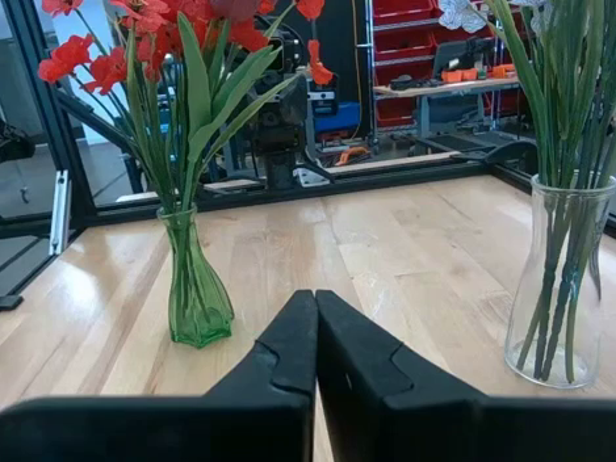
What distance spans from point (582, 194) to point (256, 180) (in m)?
0.60

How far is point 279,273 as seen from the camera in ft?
1.64

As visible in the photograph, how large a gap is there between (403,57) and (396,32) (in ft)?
0.74

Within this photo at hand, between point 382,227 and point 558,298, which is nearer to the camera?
point 558,298

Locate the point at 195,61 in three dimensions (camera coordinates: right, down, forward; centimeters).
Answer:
(-7.5, -11.3, 27.4)

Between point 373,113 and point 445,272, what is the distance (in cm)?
335.4

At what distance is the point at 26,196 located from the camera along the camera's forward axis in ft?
12.38

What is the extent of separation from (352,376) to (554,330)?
0.28 meters

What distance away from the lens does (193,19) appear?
270 mm

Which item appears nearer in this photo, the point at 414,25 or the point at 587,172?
the point at 587,172

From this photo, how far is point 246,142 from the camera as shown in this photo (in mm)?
718

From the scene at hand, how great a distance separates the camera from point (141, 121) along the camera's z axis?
11.76 inches

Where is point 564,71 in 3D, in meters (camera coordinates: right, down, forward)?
(0.148, -0.093, 0.256)

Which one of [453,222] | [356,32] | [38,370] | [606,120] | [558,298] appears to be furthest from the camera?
[356,32]

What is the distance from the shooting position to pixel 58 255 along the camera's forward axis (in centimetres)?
61.9

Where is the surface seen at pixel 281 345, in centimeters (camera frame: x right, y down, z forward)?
(-0.5, 2.0, 7.2)

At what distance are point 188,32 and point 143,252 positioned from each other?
16.02 inches

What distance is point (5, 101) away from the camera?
3.44 metres

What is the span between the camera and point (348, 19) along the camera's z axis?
138.93 inches

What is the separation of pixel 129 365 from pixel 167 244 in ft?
0.90

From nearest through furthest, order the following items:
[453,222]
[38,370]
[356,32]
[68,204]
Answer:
[38,370] → [453,222] → [68,204] → [356,32]

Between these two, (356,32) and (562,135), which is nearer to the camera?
(562,135)

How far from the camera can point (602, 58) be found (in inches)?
9.75
